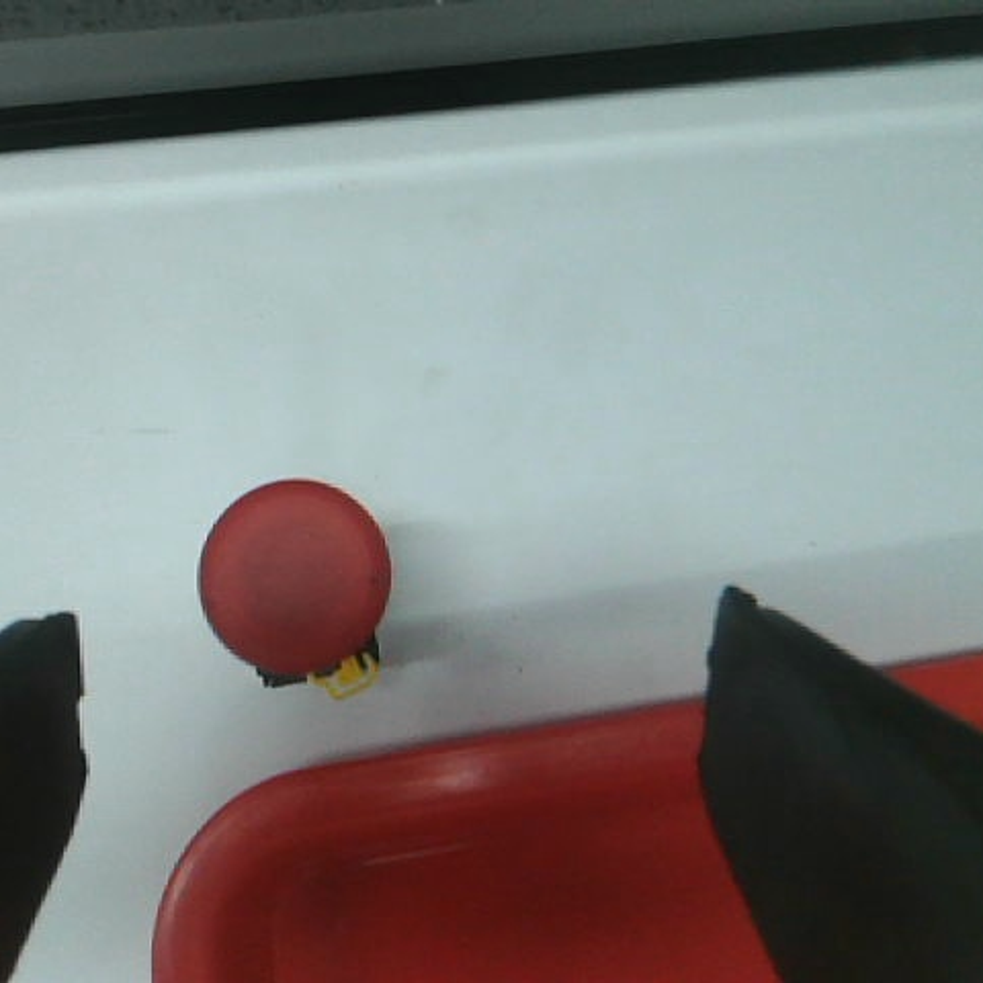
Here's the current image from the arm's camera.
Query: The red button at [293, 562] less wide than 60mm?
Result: Yes.
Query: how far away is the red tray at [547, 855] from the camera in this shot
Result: 258mm.
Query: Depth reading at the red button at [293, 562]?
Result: 205mm.
